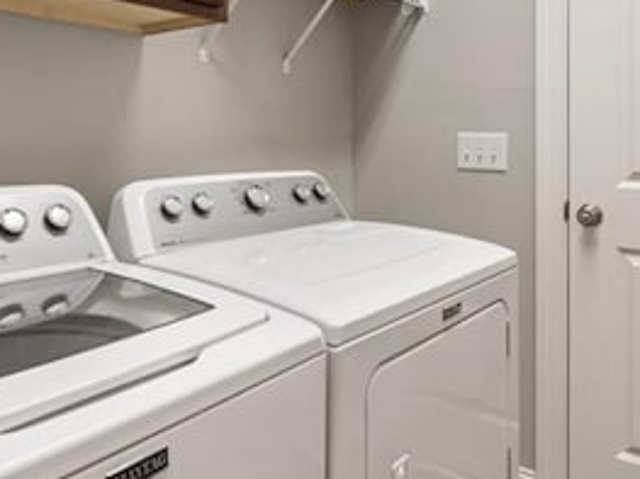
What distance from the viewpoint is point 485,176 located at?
2164 mm

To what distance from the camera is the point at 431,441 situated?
4.13 ft

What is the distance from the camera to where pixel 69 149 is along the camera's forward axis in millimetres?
1515

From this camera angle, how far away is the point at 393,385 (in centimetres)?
113

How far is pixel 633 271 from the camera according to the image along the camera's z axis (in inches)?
76.5

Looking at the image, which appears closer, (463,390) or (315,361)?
(315,361)

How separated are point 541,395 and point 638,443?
0.95 feet

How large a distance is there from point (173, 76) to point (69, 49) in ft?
1.09

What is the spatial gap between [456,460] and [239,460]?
642 millimetres

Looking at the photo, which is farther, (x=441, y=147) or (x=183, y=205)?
(x=441, y=147)

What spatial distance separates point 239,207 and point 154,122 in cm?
35

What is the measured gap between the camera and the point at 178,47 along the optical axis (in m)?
1.73

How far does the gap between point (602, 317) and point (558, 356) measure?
19 cm

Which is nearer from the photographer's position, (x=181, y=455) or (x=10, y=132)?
(x=181, y=455)

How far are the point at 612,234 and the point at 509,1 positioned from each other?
0.82 meters

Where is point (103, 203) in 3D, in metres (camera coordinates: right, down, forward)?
(-0.57, -0.11, 1.61)

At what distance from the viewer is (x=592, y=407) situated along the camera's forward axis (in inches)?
82.1

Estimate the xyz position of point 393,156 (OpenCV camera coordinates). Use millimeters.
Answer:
(275, -333, 2358)

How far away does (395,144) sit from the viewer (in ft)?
7.70

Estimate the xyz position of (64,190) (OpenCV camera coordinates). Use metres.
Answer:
(-0.54, -0.11, 1.30)

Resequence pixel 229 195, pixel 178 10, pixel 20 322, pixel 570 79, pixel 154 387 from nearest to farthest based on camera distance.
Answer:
pixel 154 387 → pixel 20 322 → pixel 178 10 → pixel 229 195 → pixel 570 79

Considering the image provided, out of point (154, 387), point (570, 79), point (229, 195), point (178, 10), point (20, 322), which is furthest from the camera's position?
point (570, 79)

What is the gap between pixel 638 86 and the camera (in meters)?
1.84
